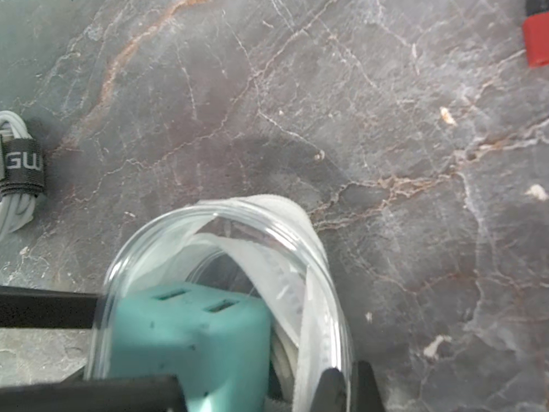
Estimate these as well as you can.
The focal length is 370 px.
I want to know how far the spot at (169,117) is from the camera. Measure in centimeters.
15.8 centimeters
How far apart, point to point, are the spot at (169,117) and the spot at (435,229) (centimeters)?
11.3 centimeters
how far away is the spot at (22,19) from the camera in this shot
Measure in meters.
0.224 meters
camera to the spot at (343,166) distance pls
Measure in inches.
4.5 inches
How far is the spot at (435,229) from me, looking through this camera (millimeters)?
98 millimeters
